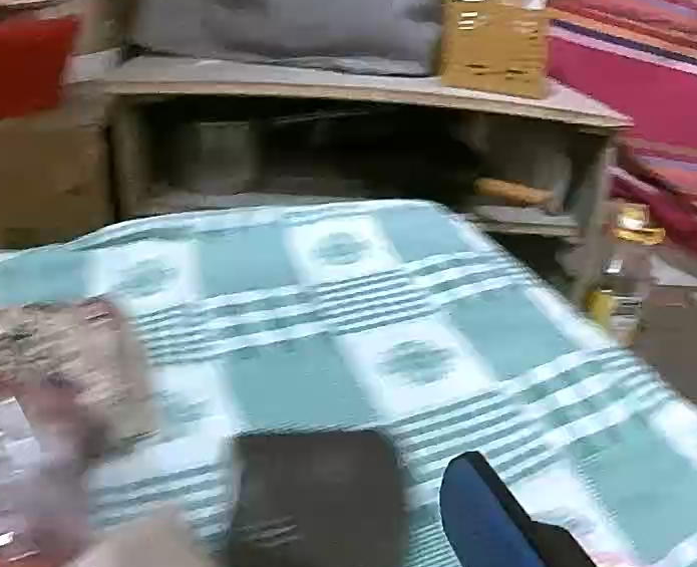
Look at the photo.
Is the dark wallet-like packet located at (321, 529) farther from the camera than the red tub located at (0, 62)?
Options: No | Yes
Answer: No
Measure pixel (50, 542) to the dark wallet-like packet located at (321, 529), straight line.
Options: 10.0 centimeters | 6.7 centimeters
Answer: 10.0 centimeters
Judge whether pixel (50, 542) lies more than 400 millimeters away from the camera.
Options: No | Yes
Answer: No
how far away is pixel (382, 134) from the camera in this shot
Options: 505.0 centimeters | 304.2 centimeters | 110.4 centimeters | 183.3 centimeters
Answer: 110.4 centimeters
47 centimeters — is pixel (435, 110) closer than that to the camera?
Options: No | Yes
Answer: No
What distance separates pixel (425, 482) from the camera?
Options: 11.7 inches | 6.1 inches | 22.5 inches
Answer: 11.7 inches
